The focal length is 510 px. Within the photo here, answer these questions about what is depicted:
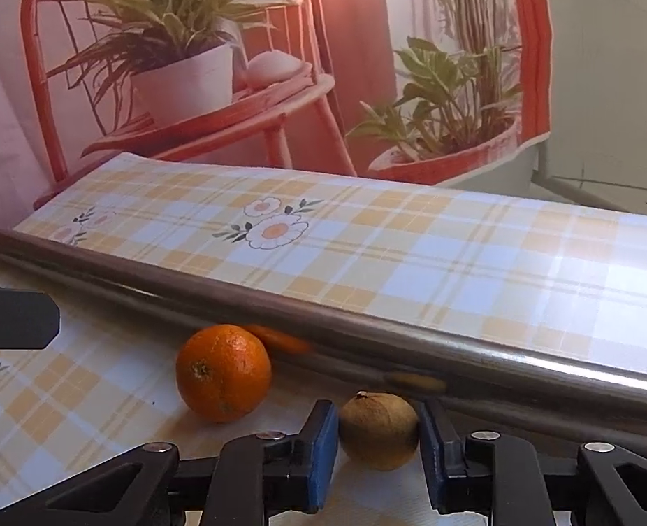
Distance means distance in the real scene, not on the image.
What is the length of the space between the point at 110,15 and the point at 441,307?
57.0 centimetres

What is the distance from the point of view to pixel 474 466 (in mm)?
93

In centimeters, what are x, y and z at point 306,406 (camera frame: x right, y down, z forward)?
(-0.7, 5.8, 20.6)

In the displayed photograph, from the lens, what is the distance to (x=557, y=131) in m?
1.11

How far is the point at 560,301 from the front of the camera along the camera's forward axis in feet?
0.72

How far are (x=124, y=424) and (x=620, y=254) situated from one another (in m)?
0.26

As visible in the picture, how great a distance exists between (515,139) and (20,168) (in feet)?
2.85

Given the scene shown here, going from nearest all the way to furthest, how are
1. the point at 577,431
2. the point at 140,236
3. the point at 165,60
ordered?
1. the point at 577,431
2. the point at 140,236
3. the point at 165,60

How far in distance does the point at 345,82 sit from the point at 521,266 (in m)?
0.60

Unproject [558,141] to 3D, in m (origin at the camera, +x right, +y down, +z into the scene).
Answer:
(0.548, -0.294, 1.123)

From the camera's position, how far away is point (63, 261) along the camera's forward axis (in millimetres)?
316

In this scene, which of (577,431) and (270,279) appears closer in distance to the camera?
(577,431)

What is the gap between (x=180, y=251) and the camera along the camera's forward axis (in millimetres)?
334

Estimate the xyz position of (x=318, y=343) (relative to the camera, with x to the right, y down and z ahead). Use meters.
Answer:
(-0.002, 0.031, 0.201)

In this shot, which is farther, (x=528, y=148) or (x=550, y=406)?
(x=528, y=148)

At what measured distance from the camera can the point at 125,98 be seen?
0.62 meters

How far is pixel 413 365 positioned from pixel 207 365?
3.03 inches

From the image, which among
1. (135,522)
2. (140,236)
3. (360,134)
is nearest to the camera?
(135,522)

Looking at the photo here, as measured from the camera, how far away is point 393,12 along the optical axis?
749 millimetres

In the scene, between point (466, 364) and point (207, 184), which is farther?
point (207, 184)

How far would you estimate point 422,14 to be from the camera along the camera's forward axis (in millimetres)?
772

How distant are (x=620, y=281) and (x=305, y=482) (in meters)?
0.20

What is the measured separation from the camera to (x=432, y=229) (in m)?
0.29
